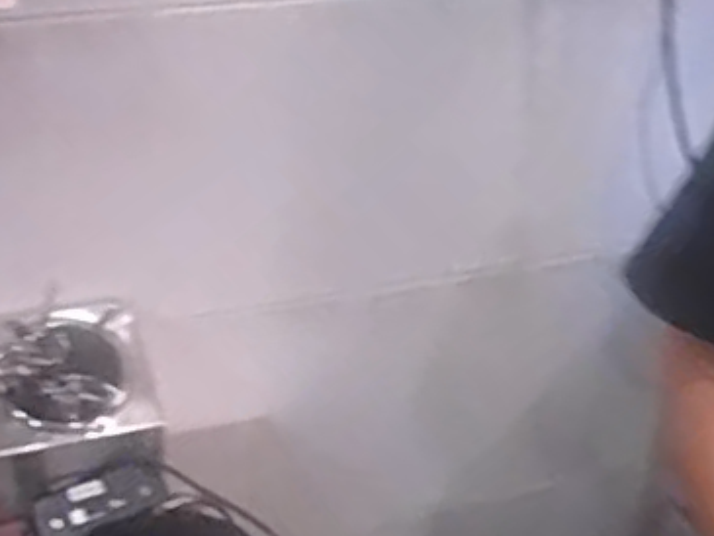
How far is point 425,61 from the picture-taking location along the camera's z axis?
3.368 feet

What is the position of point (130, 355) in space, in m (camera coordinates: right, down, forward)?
(-0.193, 0.074, 0.935)

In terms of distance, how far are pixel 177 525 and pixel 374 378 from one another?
44.6 cm

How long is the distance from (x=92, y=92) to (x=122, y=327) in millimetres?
203

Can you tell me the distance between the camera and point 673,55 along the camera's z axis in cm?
109.0

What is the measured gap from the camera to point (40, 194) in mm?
935

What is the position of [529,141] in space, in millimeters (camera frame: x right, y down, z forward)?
(167, -126, 1109)

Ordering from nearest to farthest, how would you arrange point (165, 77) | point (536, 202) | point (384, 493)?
point (165, 77) → point (536, 202) → point (384, 493)

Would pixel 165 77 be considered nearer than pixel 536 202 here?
Yes

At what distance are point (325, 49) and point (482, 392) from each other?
454 mm

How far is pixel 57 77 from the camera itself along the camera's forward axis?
86.5 cm

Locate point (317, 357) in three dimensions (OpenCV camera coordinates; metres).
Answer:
(-0.042, 0.089, 1.143)

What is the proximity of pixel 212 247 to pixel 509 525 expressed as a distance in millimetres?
542

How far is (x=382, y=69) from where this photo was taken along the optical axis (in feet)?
3.331

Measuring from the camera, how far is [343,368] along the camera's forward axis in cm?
116.3

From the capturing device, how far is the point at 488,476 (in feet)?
4.309

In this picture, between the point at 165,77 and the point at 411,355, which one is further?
the point at 411,355

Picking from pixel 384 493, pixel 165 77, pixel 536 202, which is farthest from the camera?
pixel 384 493

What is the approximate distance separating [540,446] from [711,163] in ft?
1.934

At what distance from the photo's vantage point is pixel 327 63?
98.7 cm

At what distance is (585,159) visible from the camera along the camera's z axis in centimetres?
112.9

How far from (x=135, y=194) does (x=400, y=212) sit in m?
0.269

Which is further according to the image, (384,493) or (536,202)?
(384,493)
